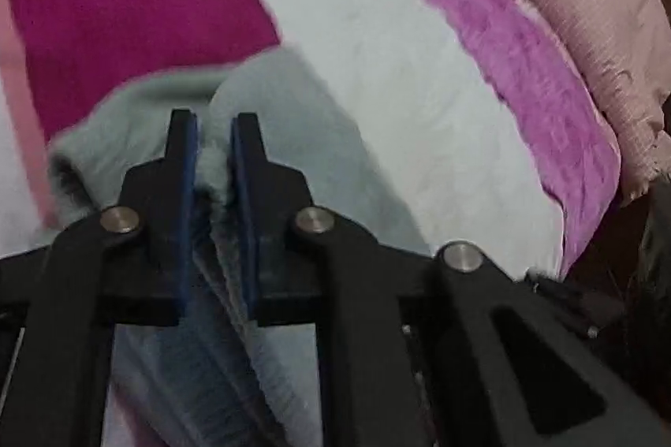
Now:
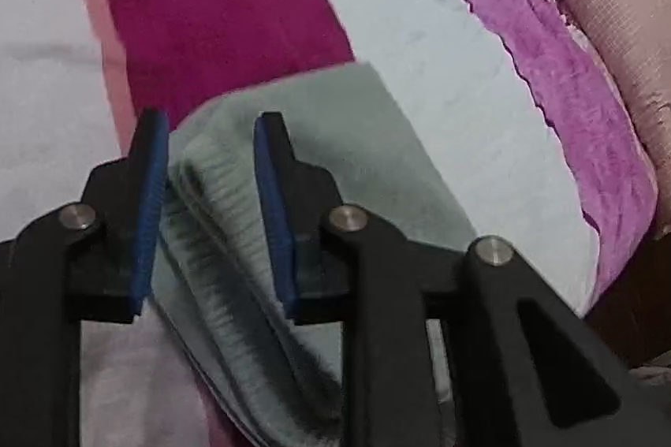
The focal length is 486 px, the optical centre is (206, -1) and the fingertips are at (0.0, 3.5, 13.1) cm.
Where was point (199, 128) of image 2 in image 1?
[96, 123]
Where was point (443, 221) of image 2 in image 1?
[391, 213]
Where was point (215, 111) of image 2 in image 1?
[120, 103]
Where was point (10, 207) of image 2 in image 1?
out of view
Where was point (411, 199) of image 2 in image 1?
[360, 191]
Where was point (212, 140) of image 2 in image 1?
[104, 132]
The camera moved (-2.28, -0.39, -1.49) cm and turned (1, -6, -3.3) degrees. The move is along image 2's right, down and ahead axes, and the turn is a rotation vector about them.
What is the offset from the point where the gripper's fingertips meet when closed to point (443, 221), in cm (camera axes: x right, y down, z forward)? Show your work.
In image 1: (391, 213)
Lens distortion: too large to triangulate
Depth ≈ 20.9 cm
Right of the camera ≈ 12.2 cm
Down from the camera ≈ 11.4 cm
From the fingertips = (right, down, depth) − fingertips = (12.2, 11.4, 20.9) − (0.0, 3.5, 13.1) = (12.2, 7.9, 7.8) cm
Between the fingers? no
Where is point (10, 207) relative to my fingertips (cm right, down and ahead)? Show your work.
In image 1: out of view, so can't triangulate
Depth ≈ 16.1 cm
Right of the camera ≈ -7.4 cm
Down from the camera ≈ 7.9 cm
From the fingertips = (right, down, depth) − fingertips = (-7.4, 7.9, 16.1) − (0.0, 3.5, 13.1) = (-7.4, 4.4, 3.0) cm
Between the fingers? no
